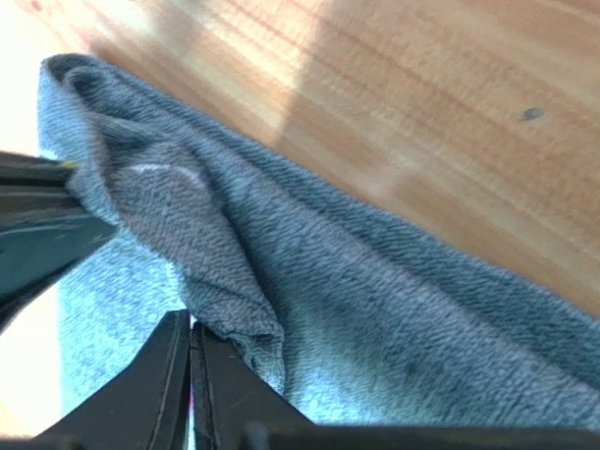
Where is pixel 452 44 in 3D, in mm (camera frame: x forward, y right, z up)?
(109, 24, 29)

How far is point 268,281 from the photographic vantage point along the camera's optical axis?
13.6 cm

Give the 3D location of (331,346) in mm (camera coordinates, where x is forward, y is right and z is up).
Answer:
(132, 6, -25)

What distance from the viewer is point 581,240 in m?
0.111

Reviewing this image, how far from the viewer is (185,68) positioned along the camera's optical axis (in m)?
0.143

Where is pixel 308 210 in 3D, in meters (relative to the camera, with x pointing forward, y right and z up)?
(0.133, 0.001, 0.003)

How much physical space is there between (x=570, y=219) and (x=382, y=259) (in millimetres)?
33

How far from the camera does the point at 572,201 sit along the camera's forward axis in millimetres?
109

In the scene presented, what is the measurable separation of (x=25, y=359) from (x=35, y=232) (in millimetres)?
183

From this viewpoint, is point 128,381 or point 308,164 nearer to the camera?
point 128,381

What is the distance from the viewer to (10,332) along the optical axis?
0.850ft

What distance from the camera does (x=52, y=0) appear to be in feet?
0.520

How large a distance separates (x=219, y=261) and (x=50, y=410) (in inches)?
7.28

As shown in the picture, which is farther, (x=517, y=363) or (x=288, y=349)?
(x=288, y=349)

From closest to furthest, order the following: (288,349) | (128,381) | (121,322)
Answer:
(128,381)
(288,349)
(121,322)

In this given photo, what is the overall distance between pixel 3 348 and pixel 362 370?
20.8cm

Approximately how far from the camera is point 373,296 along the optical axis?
0.409ft

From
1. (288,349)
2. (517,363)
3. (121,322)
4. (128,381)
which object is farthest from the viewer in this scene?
(121,322)

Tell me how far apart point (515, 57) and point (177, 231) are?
0.068 meters

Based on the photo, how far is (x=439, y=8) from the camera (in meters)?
0.108

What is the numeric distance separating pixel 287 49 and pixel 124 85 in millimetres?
47

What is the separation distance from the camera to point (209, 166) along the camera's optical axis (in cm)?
13.9

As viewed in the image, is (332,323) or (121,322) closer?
(332,323)
